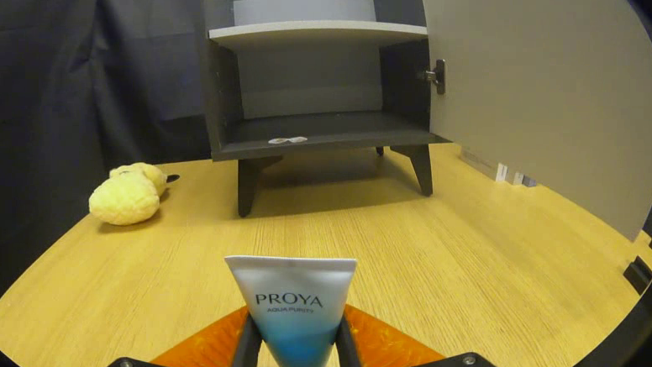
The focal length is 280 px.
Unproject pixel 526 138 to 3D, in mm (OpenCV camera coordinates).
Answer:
(194, -51, 210)

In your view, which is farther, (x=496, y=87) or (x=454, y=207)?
(x=454, y=207)

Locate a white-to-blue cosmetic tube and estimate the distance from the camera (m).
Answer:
(294, 315), 0.105 m

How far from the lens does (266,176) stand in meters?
0.558

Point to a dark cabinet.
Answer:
(314, 45)

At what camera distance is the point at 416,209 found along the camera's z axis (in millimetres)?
420

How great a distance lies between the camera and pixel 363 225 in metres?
0.385

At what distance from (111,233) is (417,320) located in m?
0.466

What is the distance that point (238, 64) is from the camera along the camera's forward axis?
1.675 feet

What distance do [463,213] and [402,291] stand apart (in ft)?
0.696

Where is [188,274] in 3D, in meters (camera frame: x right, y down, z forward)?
(-0.161, 0.124, 0.282)

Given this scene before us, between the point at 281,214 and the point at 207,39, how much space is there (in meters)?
0.310

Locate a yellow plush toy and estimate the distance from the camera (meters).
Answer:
(128, 196), 0.349 meters

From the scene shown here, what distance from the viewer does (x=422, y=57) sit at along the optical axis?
14.96 inches

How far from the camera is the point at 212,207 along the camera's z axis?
1.451 feet

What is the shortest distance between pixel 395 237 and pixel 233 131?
12.76 inches

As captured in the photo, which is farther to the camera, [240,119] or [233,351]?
[240,119]

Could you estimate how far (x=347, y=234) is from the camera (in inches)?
14.38

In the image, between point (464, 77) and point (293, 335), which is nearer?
point (293, 335)

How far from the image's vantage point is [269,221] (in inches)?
15.76

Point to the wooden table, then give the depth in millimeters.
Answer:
(471, 273), 273 millimeters
